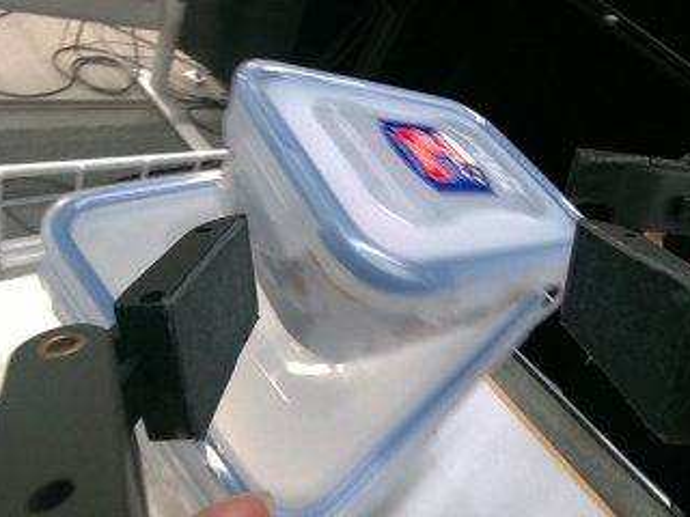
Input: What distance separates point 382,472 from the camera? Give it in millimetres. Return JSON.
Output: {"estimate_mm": 129}
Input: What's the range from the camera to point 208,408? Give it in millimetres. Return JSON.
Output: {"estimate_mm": 85}
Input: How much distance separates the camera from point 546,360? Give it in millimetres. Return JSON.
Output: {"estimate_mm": 1563}
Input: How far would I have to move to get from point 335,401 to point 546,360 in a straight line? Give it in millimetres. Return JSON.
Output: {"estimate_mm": 1621}
